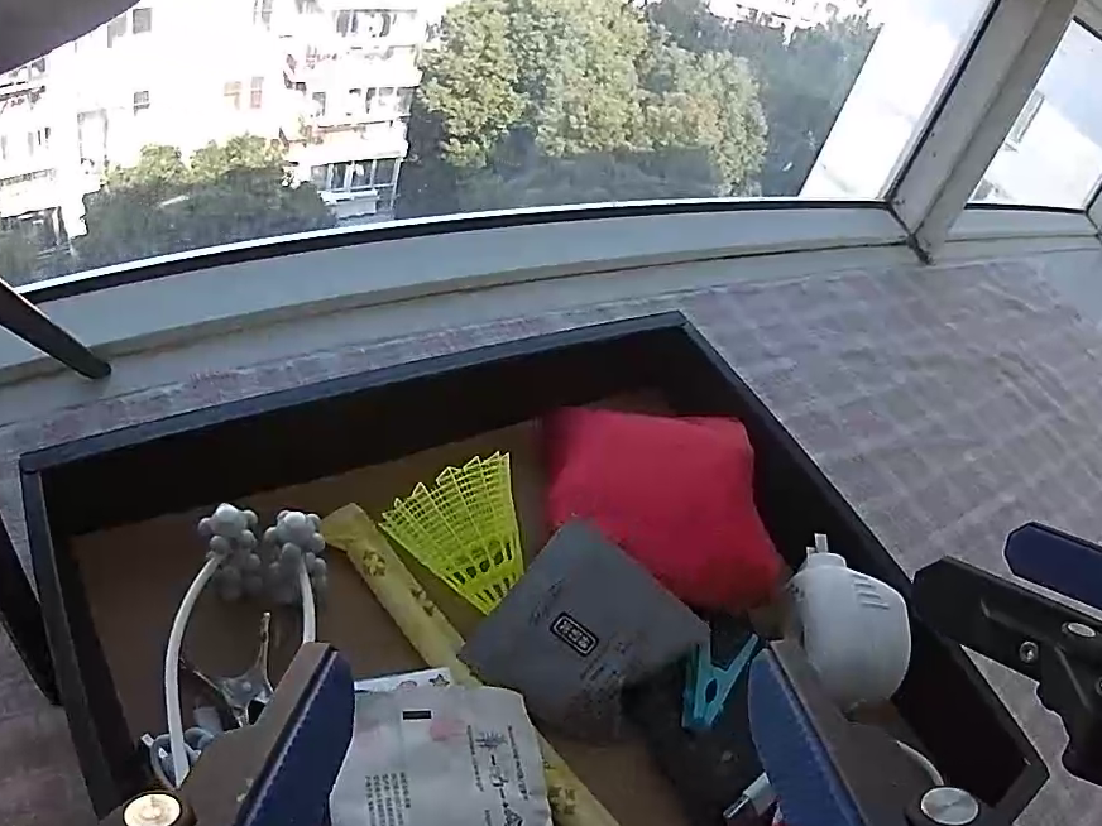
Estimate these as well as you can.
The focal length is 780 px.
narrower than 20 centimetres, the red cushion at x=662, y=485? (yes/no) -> yes
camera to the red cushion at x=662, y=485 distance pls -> 0.340 metres
